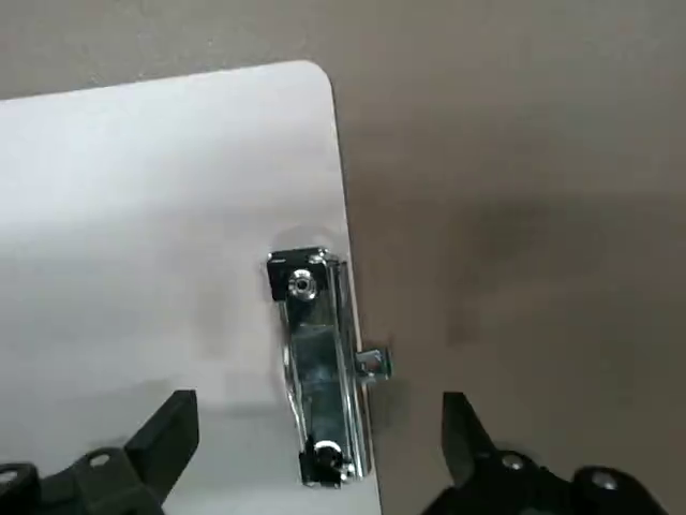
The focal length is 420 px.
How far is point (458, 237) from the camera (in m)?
0.150
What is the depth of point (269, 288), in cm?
15.4
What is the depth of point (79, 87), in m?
0.137
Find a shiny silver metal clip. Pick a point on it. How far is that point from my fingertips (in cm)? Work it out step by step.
Where the fingertips would meet: at (322, 398), depth ≈ 15.6 cm
Shiny silver metal clip: at (318, 365), depth ≈ 15.4 cm
Forward = object depth − fingertip depth = 15.4 − 15.6 = -0.2 cm
Right of the fingertips ≈ -0.1 cm
Down from the fingertips ≈ -1.3 cm
Distance = √(forward² + right² + down²) = √((-0.2)² + (-0.1)² + (-1.3)²) = 1.3 cm
